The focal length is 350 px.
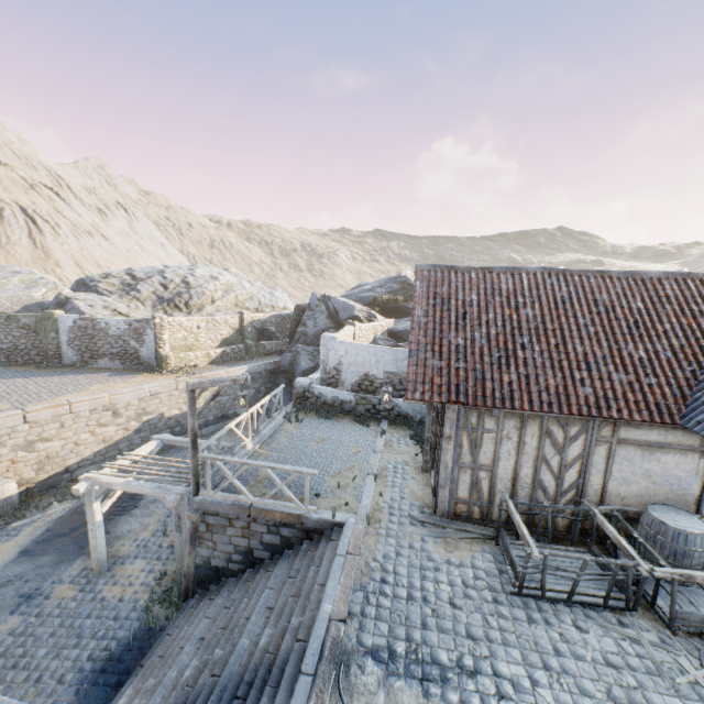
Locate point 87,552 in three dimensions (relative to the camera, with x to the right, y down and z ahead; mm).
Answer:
(-8396, 6371, 11172)

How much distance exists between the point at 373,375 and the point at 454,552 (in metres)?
8.17

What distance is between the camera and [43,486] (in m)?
14.3

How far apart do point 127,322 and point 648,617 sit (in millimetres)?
23888

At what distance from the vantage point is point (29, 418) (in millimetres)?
13648

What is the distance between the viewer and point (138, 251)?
6794 centimetres

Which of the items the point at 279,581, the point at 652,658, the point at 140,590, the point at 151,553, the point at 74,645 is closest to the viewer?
the point at 652,658

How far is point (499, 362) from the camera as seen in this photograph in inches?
318

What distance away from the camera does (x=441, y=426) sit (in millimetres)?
8617

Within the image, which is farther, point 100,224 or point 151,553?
point 100,224

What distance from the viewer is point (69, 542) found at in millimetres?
11555

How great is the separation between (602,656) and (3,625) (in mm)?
13128

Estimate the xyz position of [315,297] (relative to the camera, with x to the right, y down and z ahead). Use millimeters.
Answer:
(-2804, -4143, 26781)

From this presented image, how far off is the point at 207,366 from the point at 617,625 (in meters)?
21.3

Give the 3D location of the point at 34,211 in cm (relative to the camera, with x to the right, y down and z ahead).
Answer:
(-4350, -1922, 4825)

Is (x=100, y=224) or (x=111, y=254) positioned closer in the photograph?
(x=111, y=254)

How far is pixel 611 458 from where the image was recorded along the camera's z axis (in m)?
7.38

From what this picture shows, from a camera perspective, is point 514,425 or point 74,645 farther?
point 74,645

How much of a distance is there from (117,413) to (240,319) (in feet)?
34.9

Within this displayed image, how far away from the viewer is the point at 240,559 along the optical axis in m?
8.99

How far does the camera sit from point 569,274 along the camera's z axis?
9.45 m

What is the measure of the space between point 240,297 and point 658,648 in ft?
106

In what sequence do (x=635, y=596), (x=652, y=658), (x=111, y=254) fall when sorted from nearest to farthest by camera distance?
(x=652, y=658), (x=635, y=596), (x=111, y=254)
